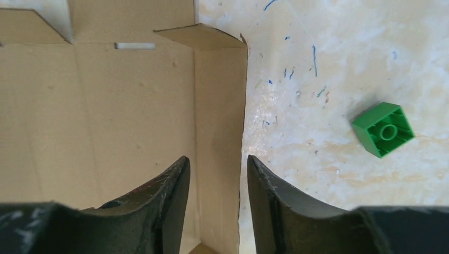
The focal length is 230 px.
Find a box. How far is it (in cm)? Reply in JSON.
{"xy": [111, 109], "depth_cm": 18.4}
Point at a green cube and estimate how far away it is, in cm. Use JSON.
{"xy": [382, 129], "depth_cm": 17.7}
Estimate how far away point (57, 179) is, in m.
0.198
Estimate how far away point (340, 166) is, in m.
0.210
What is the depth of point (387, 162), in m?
0.211
